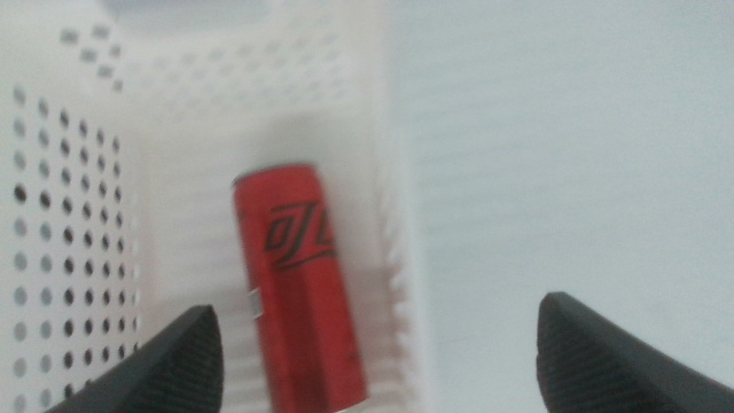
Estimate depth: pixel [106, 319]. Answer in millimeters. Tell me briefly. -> 276 mm from the camera.
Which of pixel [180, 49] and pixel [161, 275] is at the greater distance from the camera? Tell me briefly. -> pixel [161, 275]
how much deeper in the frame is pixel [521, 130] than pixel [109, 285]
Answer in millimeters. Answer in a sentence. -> It's 73 mm farther away.
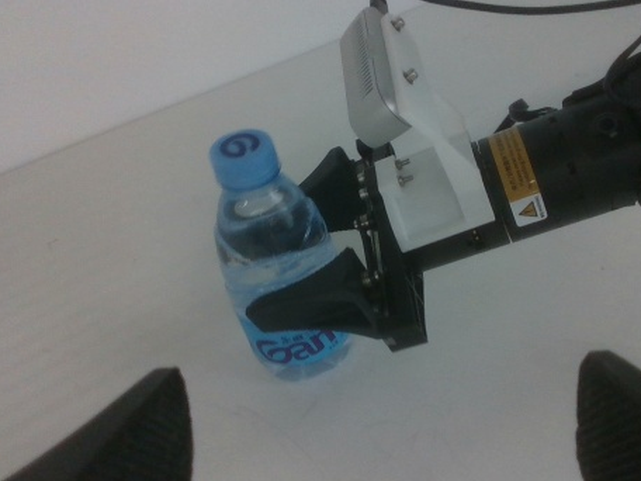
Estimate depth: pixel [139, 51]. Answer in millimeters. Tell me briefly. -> 599 mm from the camera.
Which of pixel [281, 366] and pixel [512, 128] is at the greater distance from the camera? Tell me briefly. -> pixel [281, 366]
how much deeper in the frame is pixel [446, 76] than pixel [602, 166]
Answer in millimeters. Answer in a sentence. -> It's 380 mm farther away.
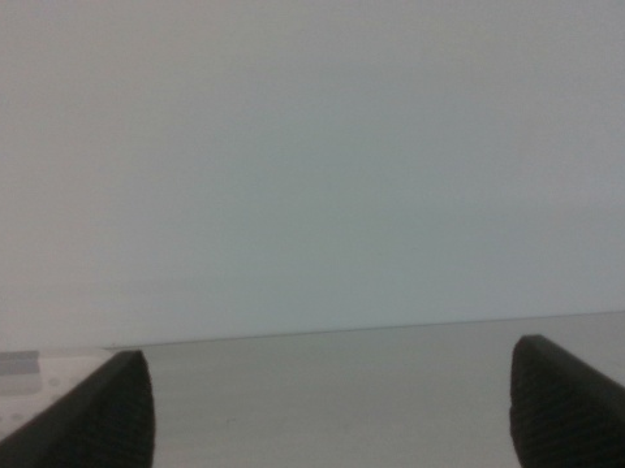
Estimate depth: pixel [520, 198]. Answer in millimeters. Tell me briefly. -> 660 mm from the camera.
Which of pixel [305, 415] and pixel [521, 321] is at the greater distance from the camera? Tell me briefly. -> pixel [521, 321]
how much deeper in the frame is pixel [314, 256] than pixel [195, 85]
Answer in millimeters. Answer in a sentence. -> It's 104 mm farther away.
